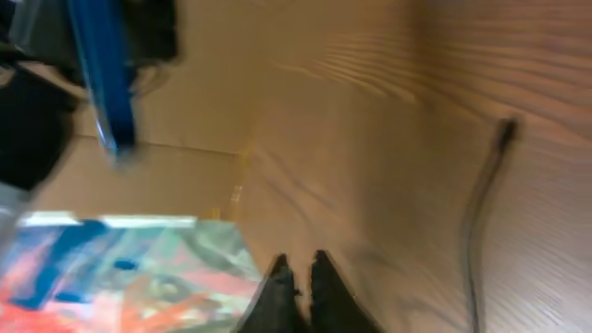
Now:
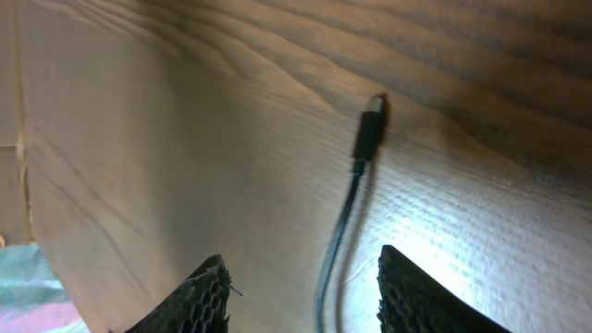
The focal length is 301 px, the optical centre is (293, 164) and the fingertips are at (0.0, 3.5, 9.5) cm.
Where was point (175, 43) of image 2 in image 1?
[383, 89]
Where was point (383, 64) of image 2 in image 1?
[519, 97]
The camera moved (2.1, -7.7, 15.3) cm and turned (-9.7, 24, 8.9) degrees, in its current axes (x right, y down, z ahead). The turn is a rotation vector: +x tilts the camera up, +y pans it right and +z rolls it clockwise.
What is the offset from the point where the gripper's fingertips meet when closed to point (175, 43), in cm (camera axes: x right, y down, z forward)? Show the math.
Match in image 1: (383, 89)
Lens distortion: small
With the camera's turn undone = (383, 89) rotated by (9.7, -24, -8.9) degrees = (239, 31)
Disparity in x = 239 − 175 = 64 px
Pixels from centre = 239 − 293 = -54 px
Depth = (focal length × move right − pixels from centre × move ahead) ÷ disparity = (301 × 2.1 − (-54) × 15.3) ÷ 64 = (632.1 − (-826.2)) ÷ 64 = 1458.3 ÷ 64 = 22.8 cm
Right of the camera = (x − centre x) × depth ÷ focal length = (175 − 293) × 22.8 ÷ 301 = -8.9 cm
Down from the camera = (y − centre y) × depth ÷ focal length = (43 − 164) × 22.8 ÷ 301 = -9.2 cm
Offset = (right, down, depth) − fingertips = (-8.9, -9.2, 22.8) − (0.0, 3.5, 9.5) = (-8.9, -12.7, 13.3) cm
Between the fingers? no
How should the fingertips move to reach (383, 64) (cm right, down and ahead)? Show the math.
Match in image 1: (519, 97)
Lens distortion: small, but the shift is too small to rely on once the turn is undone
Depth by eye ≈ 13.6 cm
Right of the camera = (x − centre x) × depth ÷ focal length = (383 − 293) × 13.6 ÷ 301 = 4.1 cm
Down from the camera = (y − centre y) × depth ÷ focal length = (64 − 164) × 13.6 ÷ 301 = -4.5 cm
Offset = (right, down, depth) − fingertips = (4.1, -4.5, 13.6) − (0.0, 3.5, 9.5) = (4.1, -8.0, 4.1) cm
Between the fingers? no
